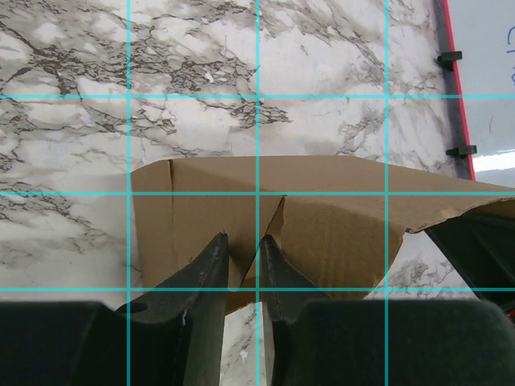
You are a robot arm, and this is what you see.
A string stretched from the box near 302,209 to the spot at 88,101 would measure 6.6 inches.
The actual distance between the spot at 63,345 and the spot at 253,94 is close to 11.6 inches.
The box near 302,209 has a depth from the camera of 4.8 inches.
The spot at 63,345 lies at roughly 1.2 inches from the camera.
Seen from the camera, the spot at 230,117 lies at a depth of 11.4 inches.
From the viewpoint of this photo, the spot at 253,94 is 12.1 inches away.
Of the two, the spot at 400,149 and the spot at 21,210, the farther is the spot at 400,149.
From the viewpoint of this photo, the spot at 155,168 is 8.0 inches away.
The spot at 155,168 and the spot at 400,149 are 14.3 inches apart.
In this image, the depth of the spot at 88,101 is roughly 8.7 inches.
